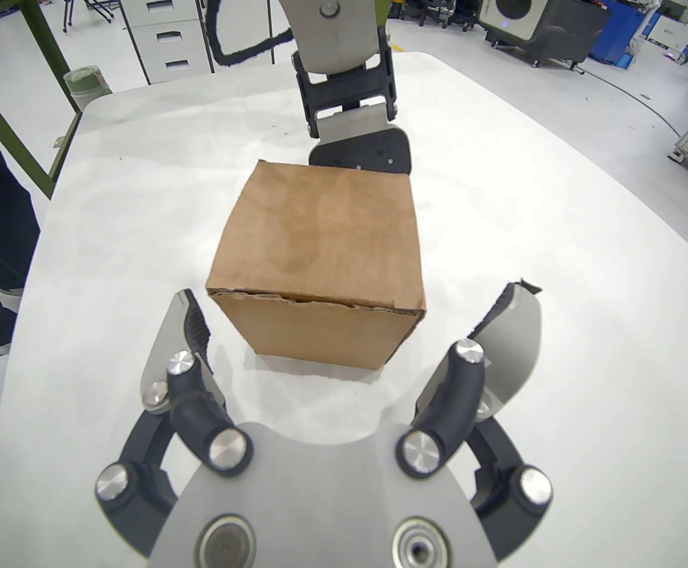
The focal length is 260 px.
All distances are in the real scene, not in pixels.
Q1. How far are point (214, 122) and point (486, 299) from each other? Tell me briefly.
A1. Straight line: 36.0 cm.

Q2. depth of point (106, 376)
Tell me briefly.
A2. The camera is 15.6 cm from point (106, 376).

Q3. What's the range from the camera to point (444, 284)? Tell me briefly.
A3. The camera is 19.1 cm from point (444, 284).

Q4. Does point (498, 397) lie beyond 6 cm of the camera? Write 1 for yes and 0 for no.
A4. 1

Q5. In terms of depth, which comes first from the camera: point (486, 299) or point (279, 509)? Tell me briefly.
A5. Should be point (279, 509).

